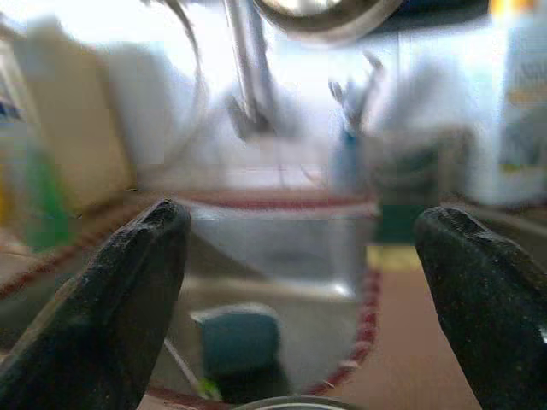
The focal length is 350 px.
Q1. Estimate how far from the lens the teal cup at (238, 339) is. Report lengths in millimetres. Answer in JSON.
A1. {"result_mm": 392}

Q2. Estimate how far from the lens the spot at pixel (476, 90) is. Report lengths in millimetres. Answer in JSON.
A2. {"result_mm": 379}

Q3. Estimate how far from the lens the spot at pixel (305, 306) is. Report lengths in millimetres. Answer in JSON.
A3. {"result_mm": 502}

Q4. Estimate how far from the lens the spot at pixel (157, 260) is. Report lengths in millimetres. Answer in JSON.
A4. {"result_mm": 75}

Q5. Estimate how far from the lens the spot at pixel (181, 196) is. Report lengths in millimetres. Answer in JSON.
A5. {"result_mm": 604}

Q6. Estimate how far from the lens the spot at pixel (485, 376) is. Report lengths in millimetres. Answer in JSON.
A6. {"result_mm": 70}

